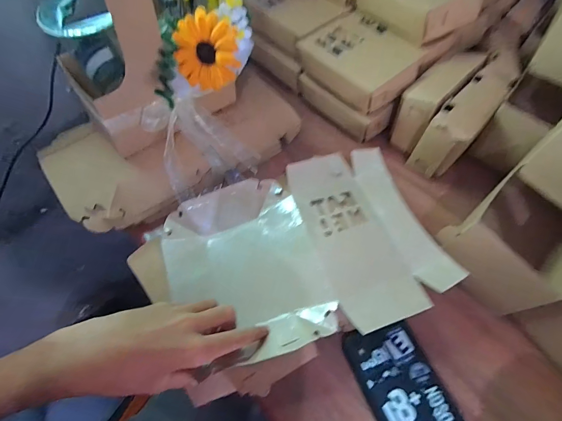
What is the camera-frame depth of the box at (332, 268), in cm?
35.6
